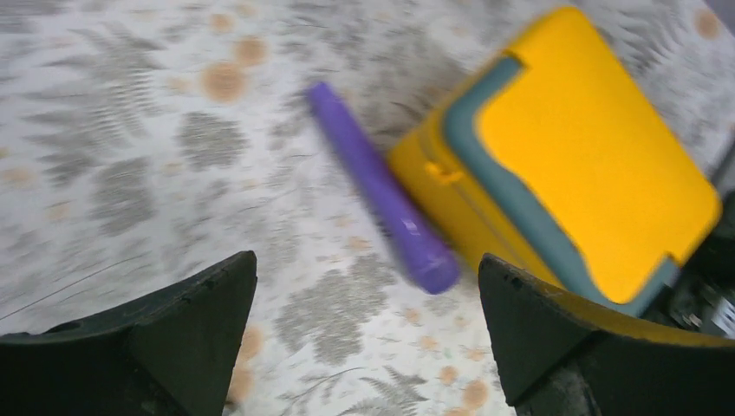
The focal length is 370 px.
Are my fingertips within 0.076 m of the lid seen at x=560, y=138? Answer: No
